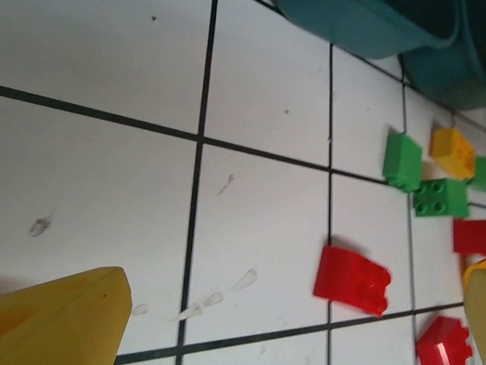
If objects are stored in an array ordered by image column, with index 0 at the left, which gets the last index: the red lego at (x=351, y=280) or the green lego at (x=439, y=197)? the green lego
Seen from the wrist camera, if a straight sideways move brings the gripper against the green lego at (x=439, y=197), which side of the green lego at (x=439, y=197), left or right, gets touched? left
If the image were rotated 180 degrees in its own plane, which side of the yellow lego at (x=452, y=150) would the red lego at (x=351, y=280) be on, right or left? right
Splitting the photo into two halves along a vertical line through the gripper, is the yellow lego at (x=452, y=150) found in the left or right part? right
